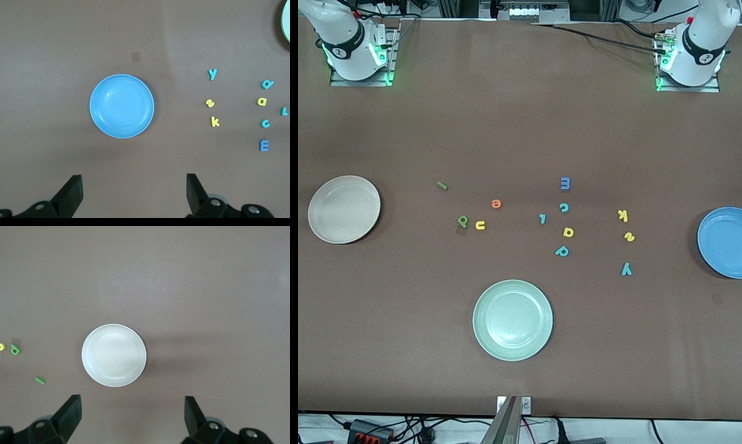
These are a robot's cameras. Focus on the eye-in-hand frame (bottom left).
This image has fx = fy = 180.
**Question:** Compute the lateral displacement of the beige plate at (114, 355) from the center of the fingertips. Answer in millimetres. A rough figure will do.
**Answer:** left: 86 millimeters

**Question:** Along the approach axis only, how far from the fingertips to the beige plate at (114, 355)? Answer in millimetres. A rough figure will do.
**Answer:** 392 millimeters

